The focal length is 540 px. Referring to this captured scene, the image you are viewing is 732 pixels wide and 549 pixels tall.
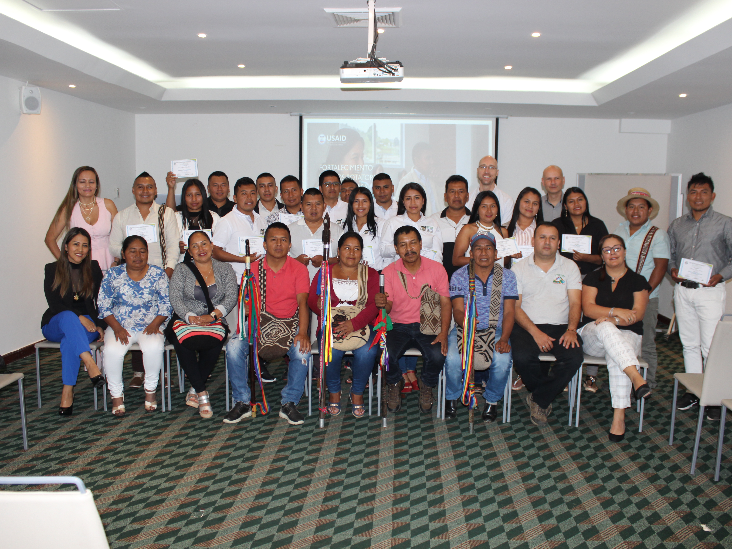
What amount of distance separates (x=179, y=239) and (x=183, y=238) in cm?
18

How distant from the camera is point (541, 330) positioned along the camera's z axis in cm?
396

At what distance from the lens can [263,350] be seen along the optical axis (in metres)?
3.91

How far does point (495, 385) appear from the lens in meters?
3.92

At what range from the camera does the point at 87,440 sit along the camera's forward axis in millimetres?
3584

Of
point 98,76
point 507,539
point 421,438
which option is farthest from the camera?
point 98,76

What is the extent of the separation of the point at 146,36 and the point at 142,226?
70.9 inches

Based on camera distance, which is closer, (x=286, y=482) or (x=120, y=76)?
(x=286, y=482)

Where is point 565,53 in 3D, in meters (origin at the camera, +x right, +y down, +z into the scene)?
(1.96, -2.17, 5.25)

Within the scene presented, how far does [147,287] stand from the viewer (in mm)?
4131

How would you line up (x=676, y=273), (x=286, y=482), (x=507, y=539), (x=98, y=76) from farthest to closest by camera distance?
(x=98, y=76) → (x=676, y=273) → (x=286, y=482) → (x=507, y=539)

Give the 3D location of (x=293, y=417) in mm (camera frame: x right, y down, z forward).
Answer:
(-521, 1027, 3846)

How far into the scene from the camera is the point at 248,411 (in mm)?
3994

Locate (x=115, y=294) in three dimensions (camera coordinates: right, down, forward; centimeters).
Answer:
(-190, 15, 408)

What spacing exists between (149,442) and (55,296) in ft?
4.55

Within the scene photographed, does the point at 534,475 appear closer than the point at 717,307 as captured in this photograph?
Yes

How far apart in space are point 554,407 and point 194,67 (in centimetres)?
518

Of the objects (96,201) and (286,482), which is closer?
(286,482)

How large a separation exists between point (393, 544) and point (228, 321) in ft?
8.02

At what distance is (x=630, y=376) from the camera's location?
3556 mm

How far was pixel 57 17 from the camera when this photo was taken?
442cm

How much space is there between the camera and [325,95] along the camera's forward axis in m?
6.62

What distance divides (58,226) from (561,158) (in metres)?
6.53
